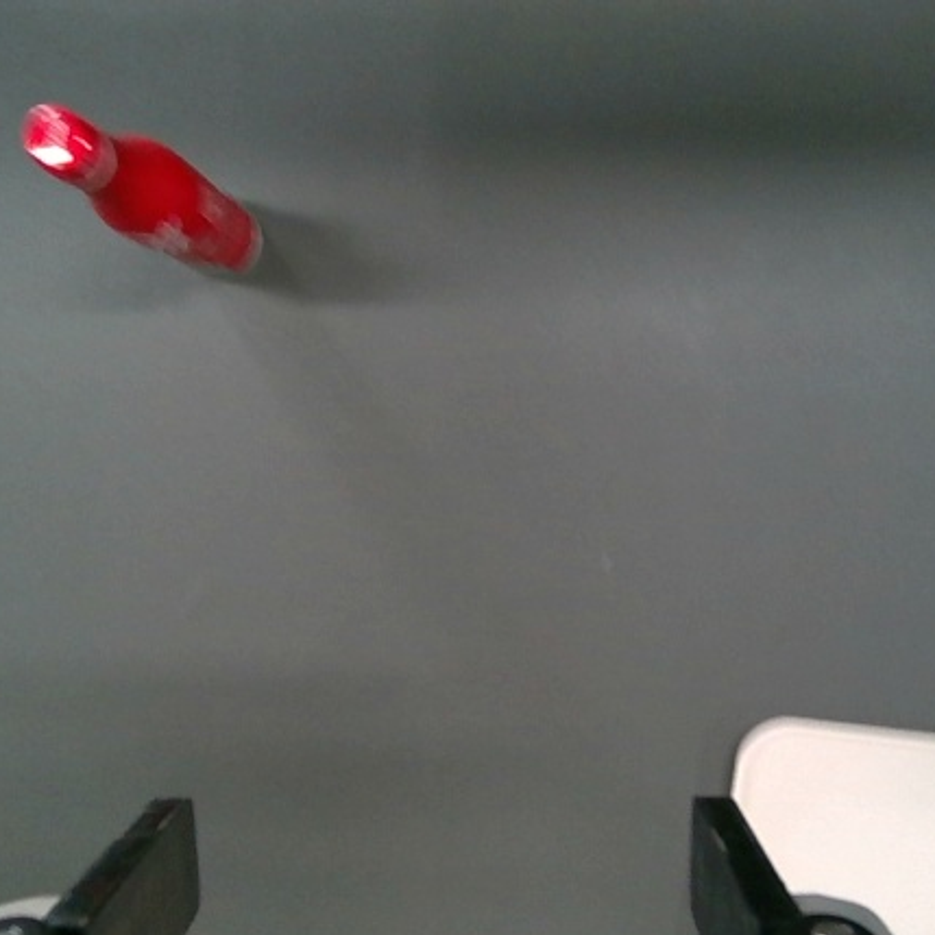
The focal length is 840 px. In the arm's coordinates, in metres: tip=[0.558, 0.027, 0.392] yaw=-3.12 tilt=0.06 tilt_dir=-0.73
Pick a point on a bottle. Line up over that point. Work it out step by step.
Bottle: at (144, 190)
Spot straight below the gripper: (500, 551)
Gap right in the image ≈ -0.168 m
Gap up in the image ≈ 0.198 m
Image right, in the arm's axes = (cos(yaw), sin(yaw)) = (cos(-3.12), sin(-3.12)) = (-1.000, -0.022)
Image up, in the arm's axes = (-sin(yaw), cos(yaw)) = (0.022, -1.000)
Move = gap right * image right + gap up * image up = -0.168 * (-1.000, -0.022) + 0.198 * (0.022, -1.000) = (0.172, -0.194) m
New position = tip + move = (0.558, 0.027) + (0.172, -0.194) = (0.730, -0.167) m
Length of the move = sqrt(0.172^2 + (-0.194)^2) = 0.259 m
Lined up before moving (within 0.02 m)? 0.259 >= 0.02, so no
